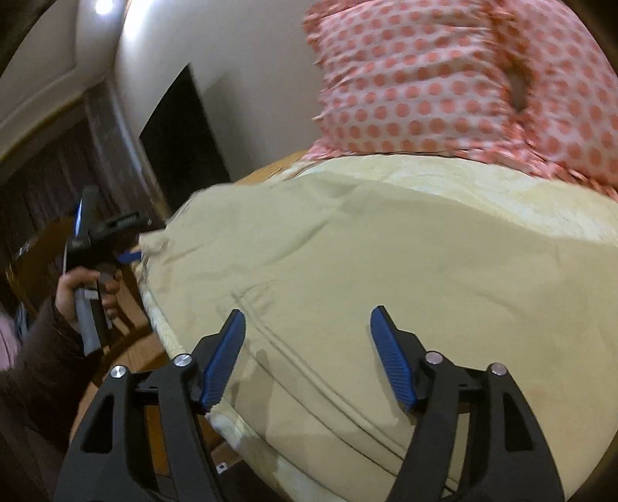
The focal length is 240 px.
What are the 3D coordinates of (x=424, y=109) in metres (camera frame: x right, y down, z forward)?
(0.208, -0.264, 0.335)

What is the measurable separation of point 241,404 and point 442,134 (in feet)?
1.518

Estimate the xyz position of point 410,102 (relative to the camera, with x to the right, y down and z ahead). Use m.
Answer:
(0.188, -0.284, 0.346)

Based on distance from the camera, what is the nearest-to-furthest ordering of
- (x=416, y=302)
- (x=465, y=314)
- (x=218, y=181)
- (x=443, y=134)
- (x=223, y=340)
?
1. (x=223, y=340)
2. (x=465, y=314)
3. (x=416, y=302)
4. (x=443, y=134)
5. (x=218, y=181)

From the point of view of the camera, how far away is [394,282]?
0.159m

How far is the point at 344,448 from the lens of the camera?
8.1cm

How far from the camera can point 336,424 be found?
0.303 feet

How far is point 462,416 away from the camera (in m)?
0.075

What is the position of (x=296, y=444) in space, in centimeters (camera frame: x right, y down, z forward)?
(-0.7, 9.3, 8.8)

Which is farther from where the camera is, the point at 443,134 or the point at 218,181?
the point at 218,181

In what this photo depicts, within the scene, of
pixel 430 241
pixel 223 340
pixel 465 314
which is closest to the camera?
pixel 223 340

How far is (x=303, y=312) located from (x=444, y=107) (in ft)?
1.361

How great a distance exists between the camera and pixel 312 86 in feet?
1.915

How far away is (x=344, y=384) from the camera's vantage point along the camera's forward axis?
10.9 centimetres

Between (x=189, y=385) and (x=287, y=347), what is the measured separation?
80 mm

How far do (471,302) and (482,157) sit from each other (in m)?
0.315

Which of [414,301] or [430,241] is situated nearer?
[414,301]

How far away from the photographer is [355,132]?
0.454 meters

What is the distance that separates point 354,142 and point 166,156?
1188 mm

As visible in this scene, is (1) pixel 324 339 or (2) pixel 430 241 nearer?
(1) pixel 324 339

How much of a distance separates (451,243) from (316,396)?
0.479 ft

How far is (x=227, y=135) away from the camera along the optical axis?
97.1 cm

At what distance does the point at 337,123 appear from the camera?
0.475 meters
